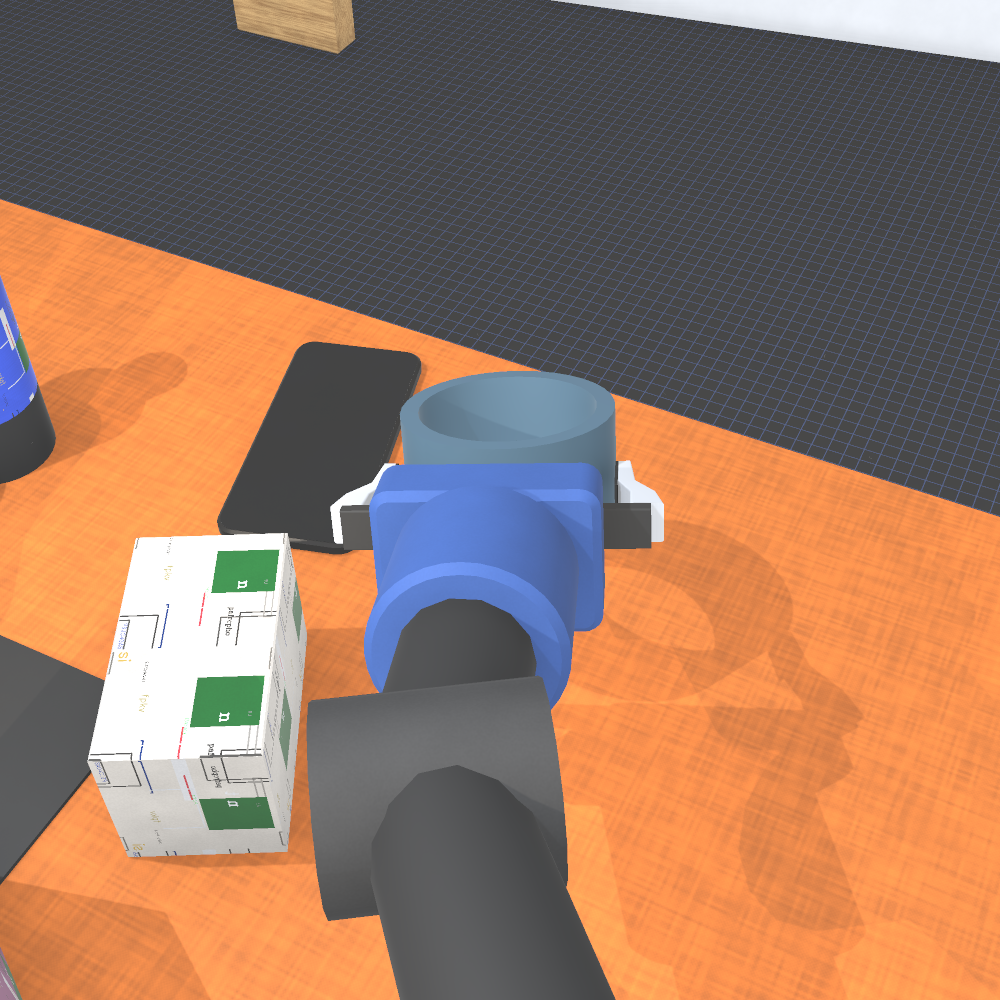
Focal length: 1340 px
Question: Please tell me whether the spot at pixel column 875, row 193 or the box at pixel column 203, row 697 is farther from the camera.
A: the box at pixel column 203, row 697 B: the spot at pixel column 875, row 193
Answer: B: the spot at pixel column 875, row 193

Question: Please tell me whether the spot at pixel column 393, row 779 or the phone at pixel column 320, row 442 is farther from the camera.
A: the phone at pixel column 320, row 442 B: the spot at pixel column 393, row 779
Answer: A: the phone at pixel column 320, row 442

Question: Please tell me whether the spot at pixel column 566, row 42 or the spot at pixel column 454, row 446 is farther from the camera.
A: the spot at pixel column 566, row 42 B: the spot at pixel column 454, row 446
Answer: A: the spot at pixel column 566, row 42

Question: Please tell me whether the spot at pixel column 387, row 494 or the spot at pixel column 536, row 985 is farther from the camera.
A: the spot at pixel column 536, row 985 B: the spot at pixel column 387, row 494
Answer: B: the spot at pixel column 387, row 494

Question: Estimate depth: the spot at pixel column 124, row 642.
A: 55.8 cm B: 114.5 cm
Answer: A: 55.8 cm

